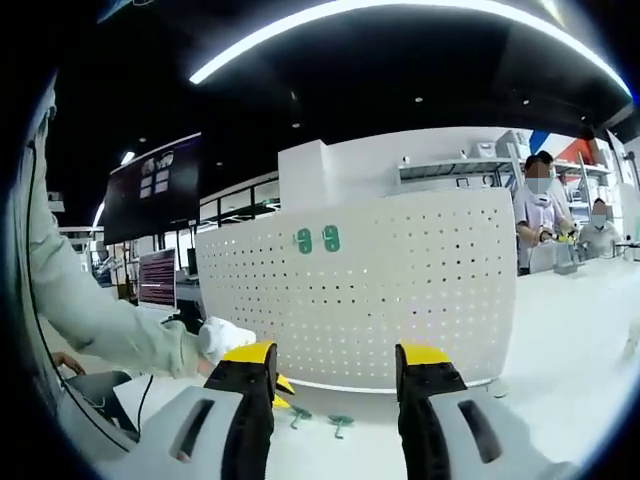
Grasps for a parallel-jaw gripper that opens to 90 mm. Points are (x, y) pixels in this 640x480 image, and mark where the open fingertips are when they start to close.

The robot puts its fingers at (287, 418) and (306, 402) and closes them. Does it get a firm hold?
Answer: Yes

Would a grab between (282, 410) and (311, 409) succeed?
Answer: No

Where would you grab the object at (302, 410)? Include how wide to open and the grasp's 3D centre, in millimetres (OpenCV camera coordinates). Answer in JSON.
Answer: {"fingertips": [[287, 416], [315, 408]], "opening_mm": 56, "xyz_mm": [-54, 305, 298]}

